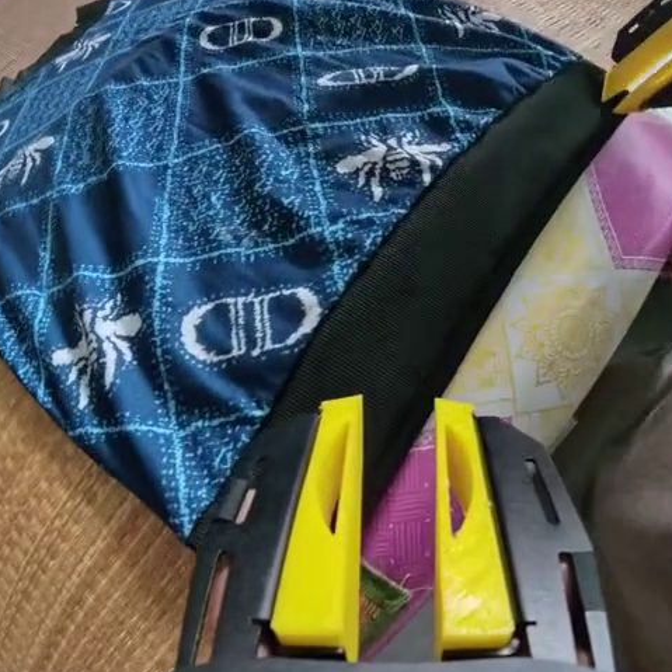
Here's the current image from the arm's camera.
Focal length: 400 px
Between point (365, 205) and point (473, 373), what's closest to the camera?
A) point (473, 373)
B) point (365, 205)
A
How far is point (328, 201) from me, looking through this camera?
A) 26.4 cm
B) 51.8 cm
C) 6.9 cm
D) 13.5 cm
A
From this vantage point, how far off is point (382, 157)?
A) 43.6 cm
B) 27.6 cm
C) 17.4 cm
B
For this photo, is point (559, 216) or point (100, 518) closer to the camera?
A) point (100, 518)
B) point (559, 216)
A
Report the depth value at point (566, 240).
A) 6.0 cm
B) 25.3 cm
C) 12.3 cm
B
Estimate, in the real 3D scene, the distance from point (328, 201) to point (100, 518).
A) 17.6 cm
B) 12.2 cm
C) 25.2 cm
C
